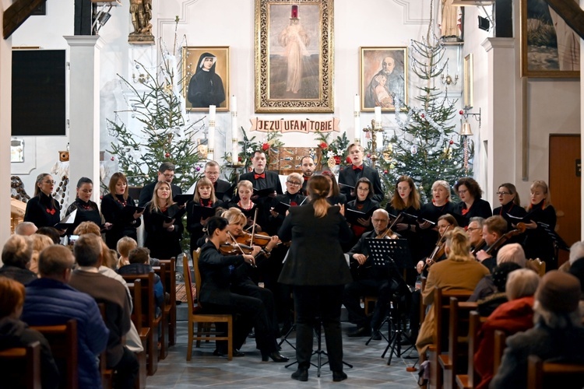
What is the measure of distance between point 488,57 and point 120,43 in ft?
22.7

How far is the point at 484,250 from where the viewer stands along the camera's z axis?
6746mm

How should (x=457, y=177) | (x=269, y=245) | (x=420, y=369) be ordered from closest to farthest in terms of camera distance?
(x=420, y=369) < (x=269, y=245) < (x=457, y=177)

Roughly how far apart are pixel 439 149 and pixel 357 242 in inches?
216

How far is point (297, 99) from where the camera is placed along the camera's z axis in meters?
15.0

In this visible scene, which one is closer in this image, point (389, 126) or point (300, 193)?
point (300, 193)

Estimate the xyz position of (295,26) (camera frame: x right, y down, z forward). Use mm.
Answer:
(63, -3028, 15070)

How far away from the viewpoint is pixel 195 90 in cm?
1487

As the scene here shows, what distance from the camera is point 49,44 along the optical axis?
14.6 m

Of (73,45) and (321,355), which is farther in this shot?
(73,45)

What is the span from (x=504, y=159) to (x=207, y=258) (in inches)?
192

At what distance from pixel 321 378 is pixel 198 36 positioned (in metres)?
9.59

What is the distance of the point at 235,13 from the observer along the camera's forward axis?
15156 mm

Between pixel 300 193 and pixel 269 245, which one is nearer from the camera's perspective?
pixel 269 245

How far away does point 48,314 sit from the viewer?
4.20 meters

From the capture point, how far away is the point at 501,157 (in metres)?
10.5

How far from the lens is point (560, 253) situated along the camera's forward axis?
10.8 metres

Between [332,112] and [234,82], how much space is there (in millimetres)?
1839

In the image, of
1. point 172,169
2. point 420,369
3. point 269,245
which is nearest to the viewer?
point 420,369

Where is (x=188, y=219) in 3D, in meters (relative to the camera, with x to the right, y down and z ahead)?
(-1.09, 0.26, 8.90)

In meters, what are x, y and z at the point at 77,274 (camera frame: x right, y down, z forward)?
(-1.26, 0.47, 4.95)

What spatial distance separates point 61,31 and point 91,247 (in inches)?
419

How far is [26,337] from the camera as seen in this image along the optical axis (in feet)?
12.2
